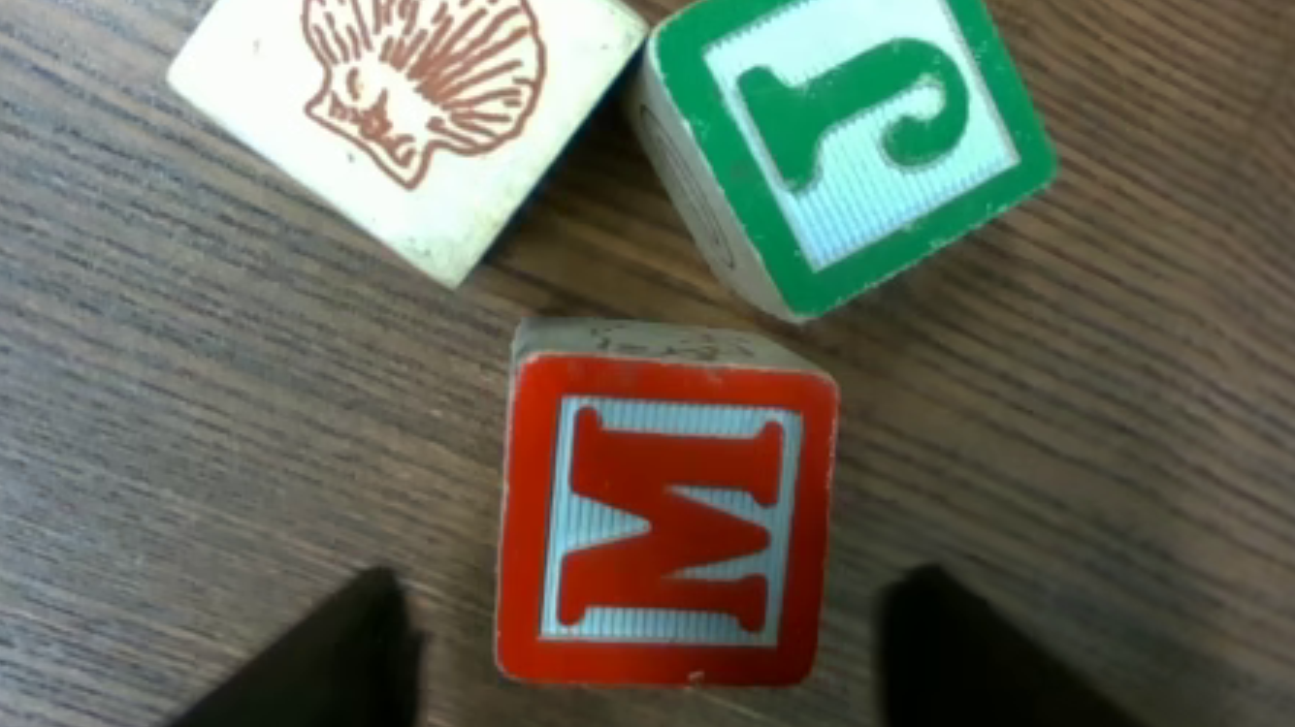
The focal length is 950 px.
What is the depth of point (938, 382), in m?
0.120
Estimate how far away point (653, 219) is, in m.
0.114
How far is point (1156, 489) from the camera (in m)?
0.125
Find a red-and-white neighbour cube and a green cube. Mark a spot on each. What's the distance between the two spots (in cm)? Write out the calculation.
Red-and-white neighbour cube: pixel (670, 437), depth ≈ 8.4 cm
Green cube: pixel (839, 126), depth ≈ 8.5 cm
Offset across the image ≈ 3.2 cm
Depth offset = 8.5 − 8.4 = 0.1 cm
Total distance = √(offset across the image² + depth offset²) = √(3.2² + 0.1²) = 3.2 cm
